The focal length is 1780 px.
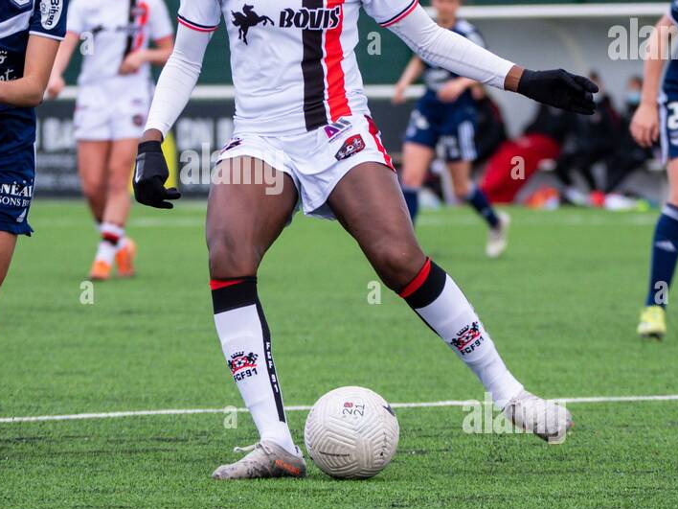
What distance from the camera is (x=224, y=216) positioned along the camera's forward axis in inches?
238

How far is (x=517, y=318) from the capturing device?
433 inches

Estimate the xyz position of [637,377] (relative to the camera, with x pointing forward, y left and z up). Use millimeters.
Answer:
(8506, -1406, -578)

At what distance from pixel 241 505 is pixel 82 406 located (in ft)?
7.31

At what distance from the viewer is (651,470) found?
20.2ft

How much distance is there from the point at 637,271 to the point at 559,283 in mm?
1227

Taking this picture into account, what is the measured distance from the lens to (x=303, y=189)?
6133 millimetres

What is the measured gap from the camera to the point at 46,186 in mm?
23187

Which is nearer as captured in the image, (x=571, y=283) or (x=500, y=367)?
(x=500, y=367)

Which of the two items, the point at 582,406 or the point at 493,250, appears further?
the point at 493,250

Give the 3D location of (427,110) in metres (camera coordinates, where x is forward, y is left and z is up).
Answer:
(14.76, -0.73, 1.19)

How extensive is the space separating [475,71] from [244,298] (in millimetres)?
1156

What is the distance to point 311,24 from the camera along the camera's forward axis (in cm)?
604

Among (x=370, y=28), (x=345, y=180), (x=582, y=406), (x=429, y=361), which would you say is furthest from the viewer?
(x=370, y=28)

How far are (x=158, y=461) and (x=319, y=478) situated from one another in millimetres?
616

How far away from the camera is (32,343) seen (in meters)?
9.66

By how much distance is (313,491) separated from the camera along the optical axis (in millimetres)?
5751

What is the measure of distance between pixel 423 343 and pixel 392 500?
4290 mm

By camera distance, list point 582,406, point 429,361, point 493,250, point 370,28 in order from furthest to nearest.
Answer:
point 370,28 → point 493,250 → point 429,361 → point 582,406

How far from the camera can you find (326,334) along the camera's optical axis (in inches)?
403

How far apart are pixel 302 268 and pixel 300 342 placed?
482 centimetres

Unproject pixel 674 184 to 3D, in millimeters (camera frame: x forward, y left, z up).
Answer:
(9778, -1821, 381)

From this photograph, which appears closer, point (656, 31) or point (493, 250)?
point (656, 31)
